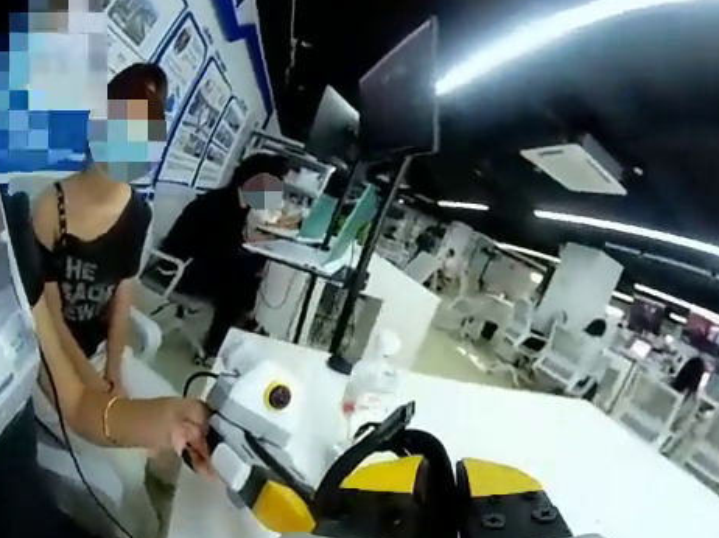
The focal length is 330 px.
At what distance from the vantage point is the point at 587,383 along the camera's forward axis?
2.548m

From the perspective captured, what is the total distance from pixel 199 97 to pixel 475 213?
4.179 meters

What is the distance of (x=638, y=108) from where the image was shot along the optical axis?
163.8 centimetres

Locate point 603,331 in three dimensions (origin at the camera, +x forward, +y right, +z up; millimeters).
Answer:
(2656, 2460, -595)

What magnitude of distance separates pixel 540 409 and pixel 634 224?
13.186 feet

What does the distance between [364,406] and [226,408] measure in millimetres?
187

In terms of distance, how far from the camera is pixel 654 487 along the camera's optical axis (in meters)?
0.386

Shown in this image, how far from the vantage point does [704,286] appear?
285.2 cm

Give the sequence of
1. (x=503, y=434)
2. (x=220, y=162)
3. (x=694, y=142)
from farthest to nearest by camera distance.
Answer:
(x=220, y=162), (x=694, y=142), (x=503, y=434)

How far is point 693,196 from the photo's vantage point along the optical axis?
1.928m

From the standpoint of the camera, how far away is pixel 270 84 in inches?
165.23

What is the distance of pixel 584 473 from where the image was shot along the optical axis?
1.445 ft

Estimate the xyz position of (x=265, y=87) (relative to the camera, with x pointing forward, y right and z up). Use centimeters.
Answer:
(411.1, -148.0, 259.2)

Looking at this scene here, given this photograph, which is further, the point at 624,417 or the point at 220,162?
the point at 220,162

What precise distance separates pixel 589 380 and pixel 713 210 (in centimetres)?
231.6

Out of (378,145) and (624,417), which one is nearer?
(378,145)

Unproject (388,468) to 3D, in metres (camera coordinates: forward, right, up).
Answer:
(0.089, 0.006, -0.062)

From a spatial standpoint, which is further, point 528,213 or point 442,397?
point 528,213

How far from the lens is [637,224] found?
3142 millimetres

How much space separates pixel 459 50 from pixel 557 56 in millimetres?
826

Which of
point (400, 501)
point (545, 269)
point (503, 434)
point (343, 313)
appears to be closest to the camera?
point (400, 501)

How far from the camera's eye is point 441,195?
5192mm

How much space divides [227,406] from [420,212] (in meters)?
5.149
